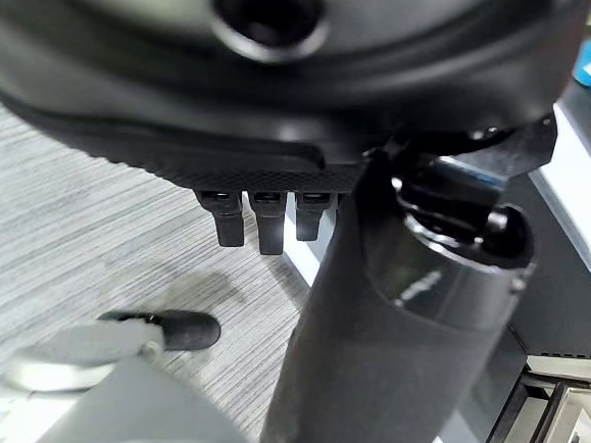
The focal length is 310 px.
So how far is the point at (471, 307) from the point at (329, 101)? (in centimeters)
About 4.9 cm.

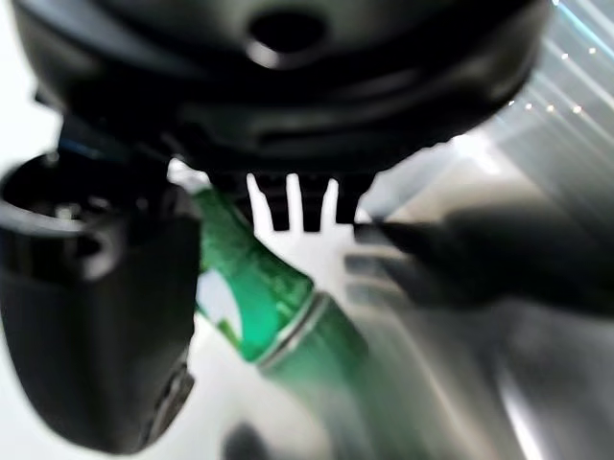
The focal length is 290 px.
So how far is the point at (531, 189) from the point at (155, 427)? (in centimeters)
About 15.1 cm.

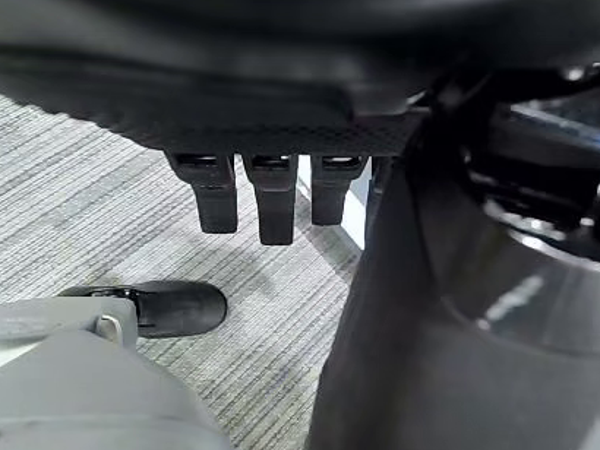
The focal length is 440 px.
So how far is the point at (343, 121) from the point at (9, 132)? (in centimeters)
About 64.3 cm.

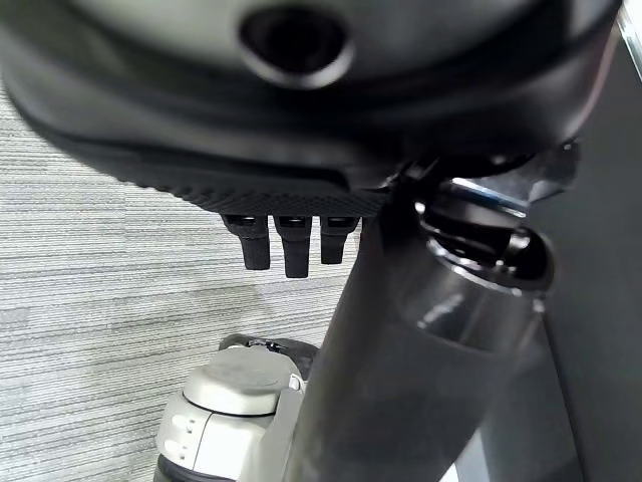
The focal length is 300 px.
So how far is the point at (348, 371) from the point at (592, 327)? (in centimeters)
About 55.0 cm.

